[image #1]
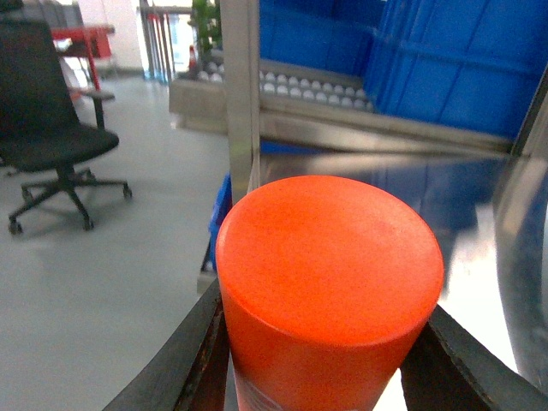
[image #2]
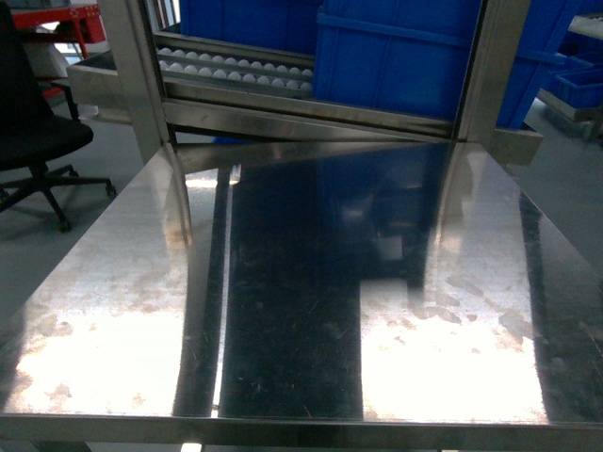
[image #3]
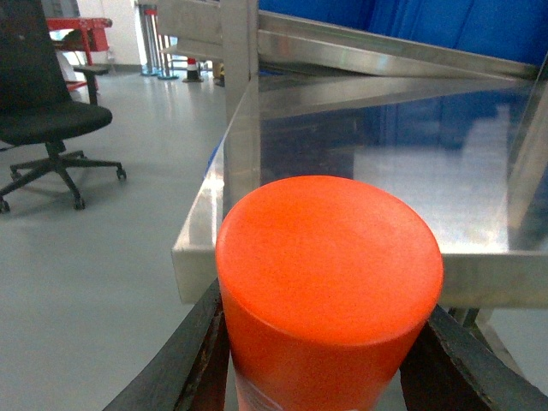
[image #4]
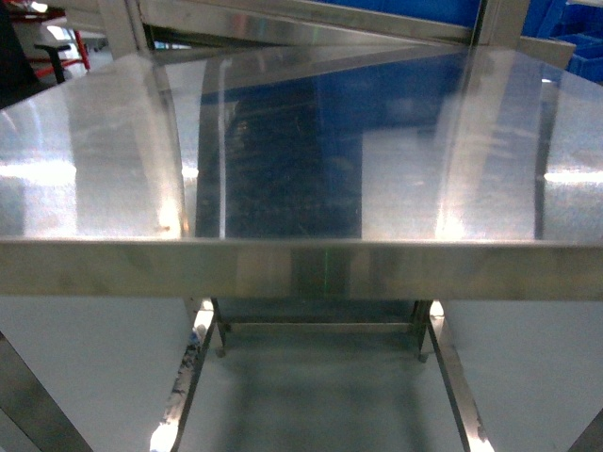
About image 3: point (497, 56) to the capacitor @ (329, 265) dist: 86.7cm
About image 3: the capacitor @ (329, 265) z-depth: 6.3cm
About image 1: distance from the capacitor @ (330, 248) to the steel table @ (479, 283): 40.0cm
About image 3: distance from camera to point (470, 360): 6.4cm
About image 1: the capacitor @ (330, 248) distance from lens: 6.7cm
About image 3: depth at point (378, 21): 86.8cm
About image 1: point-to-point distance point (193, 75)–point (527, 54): 73.9cm
